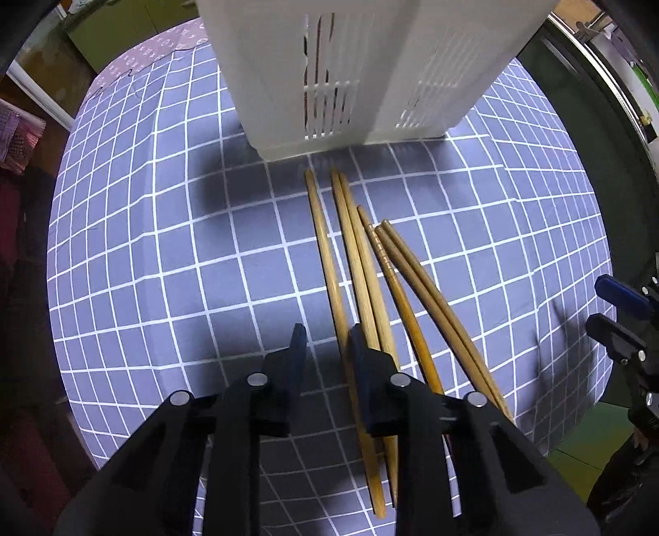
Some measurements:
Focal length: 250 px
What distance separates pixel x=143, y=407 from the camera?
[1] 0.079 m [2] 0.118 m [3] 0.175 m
[2] 0.118 m
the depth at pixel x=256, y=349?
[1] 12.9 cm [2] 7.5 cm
[1] 12.9 cm
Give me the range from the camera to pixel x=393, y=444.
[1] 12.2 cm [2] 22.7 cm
[1] 12.2 cm
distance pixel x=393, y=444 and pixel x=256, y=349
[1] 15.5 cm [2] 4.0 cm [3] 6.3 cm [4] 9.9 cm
[4] 9.9 cm
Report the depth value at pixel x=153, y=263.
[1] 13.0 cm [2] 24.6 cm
[1] 13.0 cm
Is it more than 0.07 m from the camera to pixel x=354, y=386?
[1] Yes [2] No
[1] Yes
